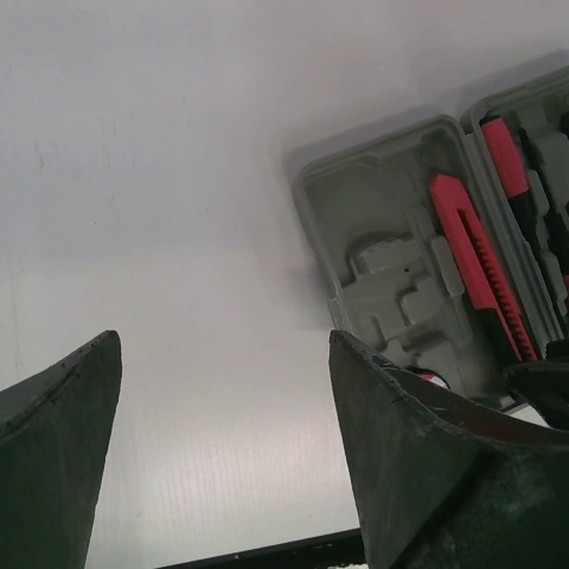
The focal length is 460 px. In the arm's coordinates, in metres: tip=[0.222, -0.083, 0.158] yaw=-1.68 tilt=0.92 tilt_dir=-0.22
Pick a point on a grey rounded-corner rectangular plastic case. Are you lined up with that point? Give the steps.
Grey rounded-corner rectangular plastic case: at (363, 200)
Spot straight below the gripper: (193, 323)
Offset right in the picture ≈ 0.115 m
Offset up in the picture ≈ 0.081 m
Picture right, in the arm's axes = (cos(yaw), sin(yaw)) = (cos(-1.68), sin(-1.68)) = (-0.109, -0.994)
Picture up, in the arm's axes = (-sin(yaw), cos(yaw)) = (0.994, -0.109)
Move = offset right × picture right + offset up × picture up = 0.115 × (-0.109, -0.994) + 0.081 × (0.994, -0.109) = (0.068, -0.123) m
New position = tip + move = (0.222, -0.083) + (0.068, -0.123) = (0.290, -0.206) m
Distance to move = √(0.068² + (-0.123)²) = 0.141 m
Lined up (within 0.02 m)? 0.141 ≥ 0.02, so no
